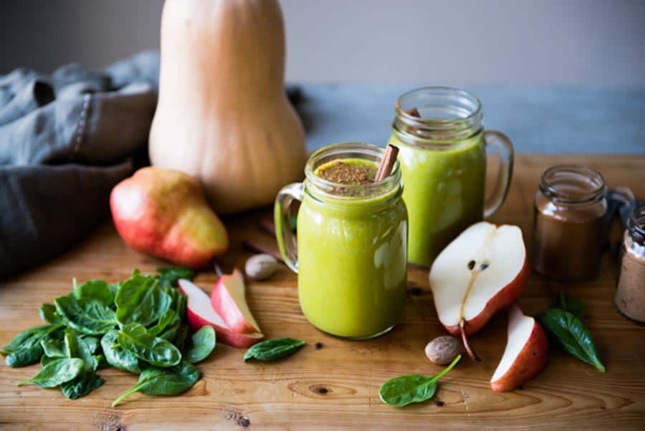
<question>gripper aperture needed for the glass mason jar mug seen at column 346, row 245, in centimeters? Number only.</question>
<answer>8.8</answer>
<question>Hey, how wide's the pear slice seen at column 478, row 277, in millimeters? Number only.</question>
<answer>64</answer>
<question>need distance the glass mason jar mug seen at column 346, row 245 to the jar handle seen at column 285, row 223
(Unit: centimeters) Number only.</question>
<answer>8.5</answer>
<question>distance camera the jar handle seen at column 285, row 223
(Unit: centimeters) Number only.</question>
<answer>87.8</answer>
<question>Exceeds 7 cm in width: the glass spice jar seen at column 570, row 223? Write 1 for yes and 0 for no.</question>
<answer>0</answer>
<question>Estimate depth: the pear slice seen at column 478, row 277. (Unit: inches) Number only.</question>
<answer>33.5</answer>
